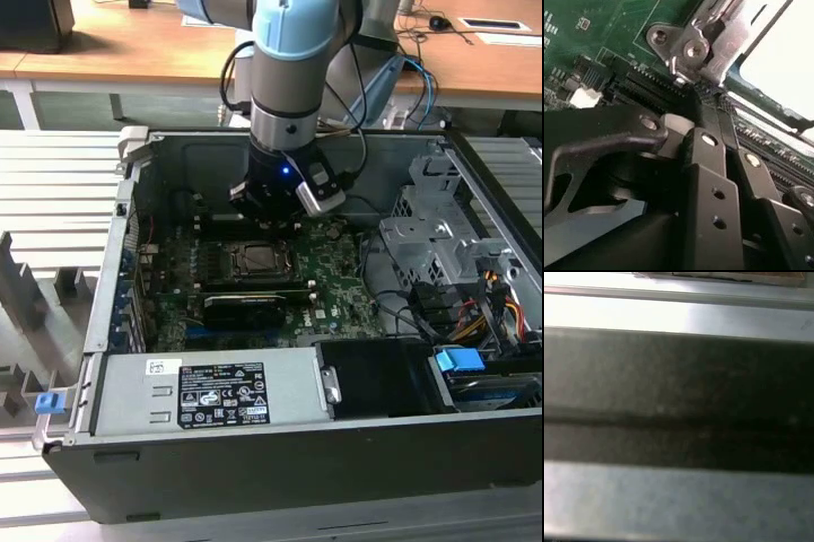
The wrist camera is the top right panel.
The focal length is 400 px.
### Give me the depth of point (796, 145). In millimetres, please.
167mm

### Give me the depth of point (749, 248). In millimetres, please.
92mm

### Give me the depth of point (785, 133). In millimetres, please.
163mm

### Give me the depth of point (629, 76). In millimetres, please.
149mm

### Give me the depth of point (573, 169). In millimetres, please.
91mm

### Give me the depth of point (684, 87). In millimetres, please.
155mm

### What is the depth value of point (613, 193)? In millimetres, please.
107mm

### Find the real distance, not the image one, between point (684, 87) and point (573, 169). In millimetres, please.
74mm

